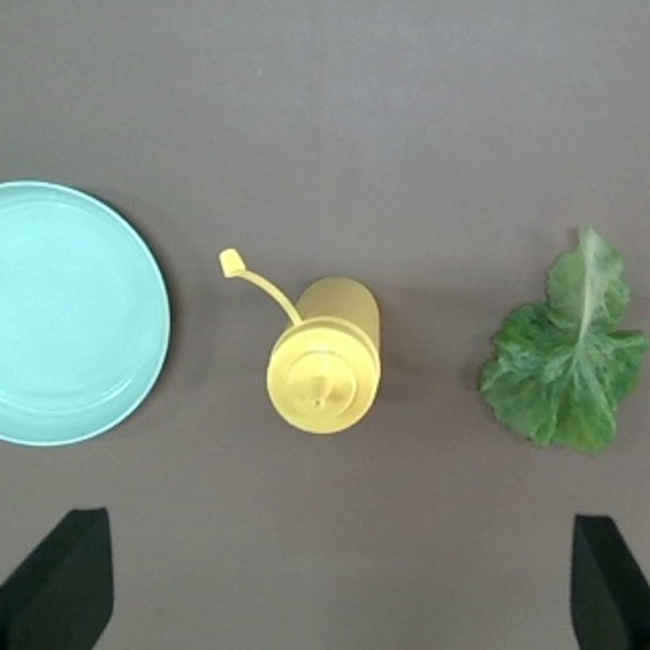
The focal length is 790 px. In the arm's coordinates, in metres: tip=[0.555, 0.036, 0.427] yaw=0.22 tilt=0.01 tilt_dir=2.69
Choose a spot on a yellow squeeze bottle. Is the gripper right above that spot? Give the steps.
Yellow squeeze bottle: at (322, 371)
Going straight down, the gripper lands at: (387, 266)
Error right in the image ≈ -0.032 m
Error up in the image ≈ -0.035 m
Image right, in the arm's axes = (cos(yaw), sin(yaw)) = (cos(0.22), sin(0.22)) = (0.976, 0.218)
Image up, in the arm's axes = (-sin(yaw), cos(yaw)) = (-0.218, 0.976)
Move = error right * image right + error up * image up = -0.032 * (0.976, 0.218) + (-0.035) * (-0.218, 0.976) = (-0.024, -0.041) m
Goal = tip + move = (0.555, 0.036) + (-0.024, -0.041) = (0.531, -0.005) m
Length of the move = sqrt((-0.024)^2 + (-0.041)^2) = 0.048 m
Lined up (within 0.02 m)? 0.048 >= 0.02, so no
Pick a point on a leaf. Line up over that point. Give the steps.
Leaf: at (561, 371)
Going straight down, the gripper lands at: (387, 266)
Error right in the image ≈ 0.127 m
Error up in the image ≈ -0.075 m
Image right, in the arm's axes = (cos(yaw), sin(yaw)) = (cos(0.22), sin(0.22)) = (0.976, 0.218)
Image up, in the arm's axes = (-sin(yaw), cos(yaw)) = (-0.218, 0.976)
Move = error right * image right + error up * image up = 0.127 * (0.976, 0.218) + (-0.075) * (-0.218, 0.976) = (0.140, -0.046) m
Goal = tip + move = (0.555, 0.036) + (0.140, -0.046) = (0.695, -0.010) m
Length of the move = sqrt(0.140^2 + (-0.046)^2) = 0.147 m
Lined up already (within 0.02 m)? 0.147 >= 0.02, so no
